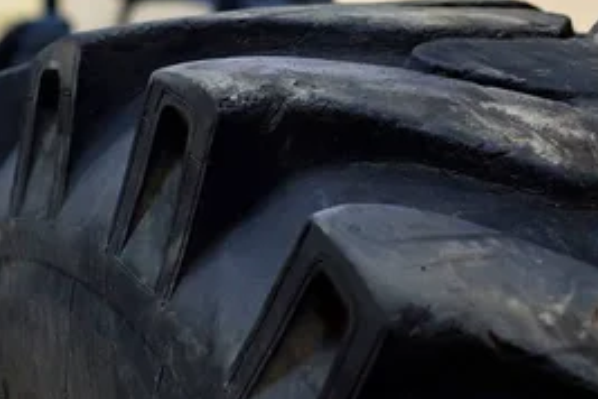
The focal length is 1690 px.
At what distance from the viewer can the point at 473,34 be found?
2.06 feet

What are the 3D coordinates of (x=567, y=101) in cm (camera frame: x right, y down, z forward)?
(9, -3, 55)

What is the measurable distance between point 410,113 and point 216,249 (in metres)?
0.08

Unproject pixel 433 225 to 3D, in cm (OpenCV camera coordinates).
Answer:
(4, 1, 45)

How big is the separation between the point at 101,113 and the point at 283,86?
0.50 ft

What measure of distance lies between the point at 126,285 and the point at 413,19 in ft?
0.51

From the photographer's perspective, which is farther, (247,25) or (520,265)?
(247,25)

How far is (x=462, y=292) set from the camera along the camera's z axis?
16.6 inches

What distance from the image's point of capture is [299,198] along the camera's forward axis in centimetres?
51

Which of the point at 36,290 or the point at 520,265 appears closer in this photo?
the point at 520,265

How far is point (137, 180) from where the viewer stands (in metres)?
0.57

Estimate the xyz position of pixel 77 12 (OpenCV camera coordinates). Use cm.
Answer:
(-114, -97, 868)

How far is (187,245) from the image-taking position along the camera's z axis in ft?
1.75

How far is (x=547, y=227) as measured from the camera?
0.49 metres

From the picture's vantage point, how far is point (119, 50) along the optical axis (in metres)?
0.65

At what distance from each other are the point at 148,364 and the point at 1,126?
247 millimetres

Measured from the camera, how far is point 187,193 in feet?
1.74

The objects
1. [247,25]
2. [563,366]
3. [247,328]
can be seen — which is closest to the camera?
[563,366]

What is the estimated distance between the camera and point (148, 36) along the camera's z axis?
2.13 feet

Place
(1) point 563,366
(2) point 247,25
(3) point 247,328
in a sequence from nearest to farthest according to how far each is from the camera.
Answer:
1. (1) point 563,366
2. (3) point 247,328
3. (2) point 247,25

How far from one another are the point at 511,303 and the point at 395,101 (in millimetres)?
109

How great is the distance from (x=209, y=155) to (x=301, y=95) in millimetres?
34
